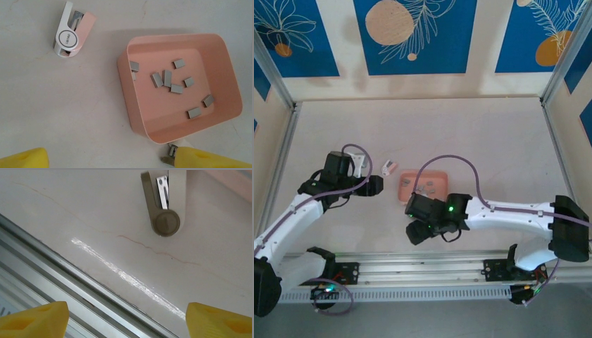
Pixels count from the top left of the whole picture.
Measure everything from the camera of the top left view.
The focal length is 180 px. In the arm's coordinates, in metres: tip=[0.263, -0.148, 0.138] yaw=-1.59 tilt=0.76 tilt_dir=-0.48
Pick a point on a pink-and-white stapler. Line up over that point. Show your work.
Pink-and-white stapler: at (72, 30)
Spot straight below the gripper: (70, 142)
Error right in the image ≈ -0.006 m
Error up in the image ≈ 0.128 m
Image right, in the arm's axes = (cos(yaw), sin(yaw)) = (cos(-1.59), sin(-1.59)) = (-0.019, -1.000)
Image up, in the arm's axes = (-sin(yaw), cos(yaw)) = (1.000, -0.019)
Move = error right × image right + error up × image up = -0.006 × (-0.019, -1.000) + 0.128 × (1.000, -0.019) = (0.128, 0.004) m
Target = tip + move = (0.263, -0.148) + (0.128, 0.004) = (0.391, -0.144) m
Distance to move = √(0.128² + 0.004²) = 0.128 m
Lined up before the move (within 0.02 m)? 0.128 ≥ 0.02, so no
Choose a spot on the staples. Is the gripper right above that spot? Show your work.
Staples: at (169, 79)
Spot straight below the gripper: (70, 142)
Error right in the image ≈ 0.143 m
Error up in the image ≈ 0.086 m
Image right, in the arm's axes = (cos(yaw), sin(yaw)) = (cos(-1.59), sin(-1.59)) = (-0.019, -1.000)
Image up, in the arm's axes = (-sin(yaw), cos(yaw)) = (1.000, -0.019)
Move = error right × image right + error up × image up = 0.143 × (-0.019, -1.000) + 0.086 × (1.000, -0.019) = (0.083, -0.145) m
Target = tip + move = (0.263, -0.148) + (0.083, -0.145) = (0.346, -0.293) m
Distance to move = √(0.083² + (-0.145)²) = 0.167 m
Lined up (within 0.02 m)? 0.167 ≥ 0.02, so no
